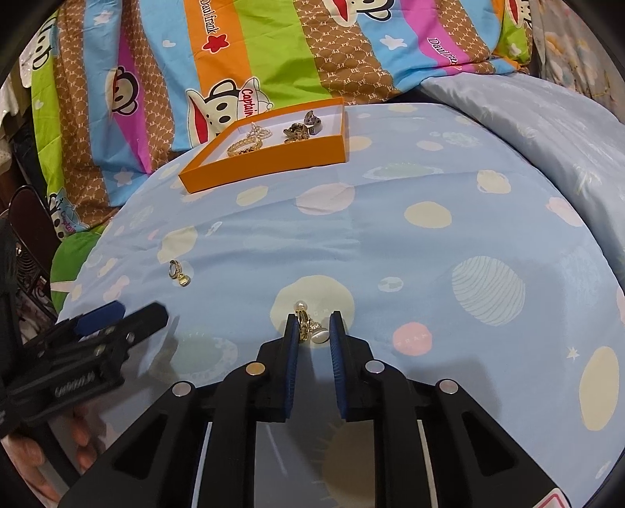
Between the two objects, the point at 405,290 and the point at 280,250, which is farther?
the point at 280,250

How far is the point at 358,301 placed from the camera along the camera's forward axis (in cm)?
13.0

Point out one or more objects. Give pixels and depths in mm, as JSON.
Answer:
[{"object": "pearl earring", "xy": [310, 326], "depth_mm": 127}, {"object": "blue planet-print sheet", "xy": [429, 273], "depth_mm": 128}]

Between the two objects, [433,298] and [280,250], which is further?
[280,250]

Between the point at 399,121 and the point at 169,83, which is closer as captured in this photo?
the point at 399,121

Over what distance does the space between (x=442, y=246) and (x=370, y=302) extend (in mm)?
60

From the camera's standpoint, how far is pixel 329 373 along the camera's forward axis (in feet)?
0.354

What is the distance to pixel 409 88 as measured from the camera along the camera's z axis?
14.53 inches

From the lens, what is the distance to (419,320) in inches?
4.45

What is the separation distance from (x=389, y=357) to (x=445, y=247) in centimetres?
7.9

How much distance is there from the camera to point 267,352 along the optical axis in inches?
3.43

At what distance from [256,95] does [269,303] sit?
52.6 centimetres

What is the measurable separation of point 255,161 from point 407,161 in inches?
6.18

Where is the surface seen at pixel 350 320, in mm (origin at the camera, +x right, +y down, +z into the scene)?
(19, 30, 124)

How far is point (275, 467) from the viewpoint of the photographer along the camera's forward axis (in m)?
0.081

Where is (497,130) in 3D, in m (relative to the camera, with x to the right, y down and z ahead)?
(0.240, -0.174, 0.213)

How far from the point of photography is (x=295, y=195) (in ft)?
0.688

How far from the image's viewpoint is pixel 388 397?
0.062 meters
